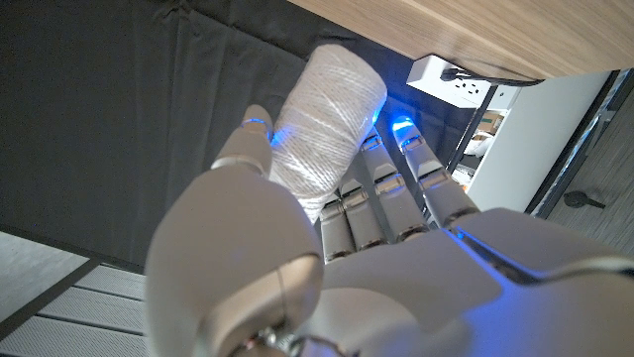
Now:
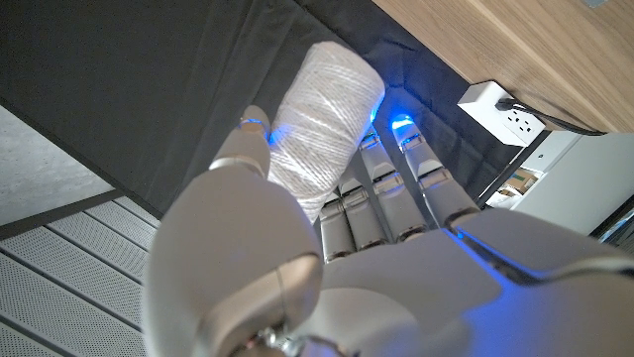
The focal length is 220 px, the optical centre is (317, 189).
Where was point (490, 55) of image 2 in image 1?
[422, 33]
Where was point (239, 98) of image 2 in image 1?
[193, 135]
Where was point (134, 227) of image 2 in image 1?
[126, 282]
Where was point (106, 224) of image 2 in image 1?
[98, 290]
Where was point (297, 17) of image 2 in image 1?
[228, 38]
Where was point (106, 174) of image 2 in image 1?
[79, 248]
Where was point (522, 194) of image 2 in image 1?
[493, 135]
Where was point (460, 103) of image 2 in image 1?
[409, 82]
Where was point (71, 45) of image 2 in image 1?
out of view
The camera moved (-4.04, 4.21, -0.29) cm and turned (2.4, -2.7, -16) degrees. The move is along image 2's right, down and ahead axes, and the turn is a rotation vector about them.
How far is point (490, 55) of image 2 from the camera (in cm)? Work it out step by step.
Same point in image 1: (422, 33)
Lens distortion: small, but non-square pixels can throw off triangulation
Estimated depth ~ 36.1 cm
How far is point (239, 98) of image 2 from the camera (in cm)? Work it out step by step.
Same point in image 1: (193, 135)
Lens distortion: small, but non-square pixels can throw off triangulation
Estimated depth ~ 63.0 cm
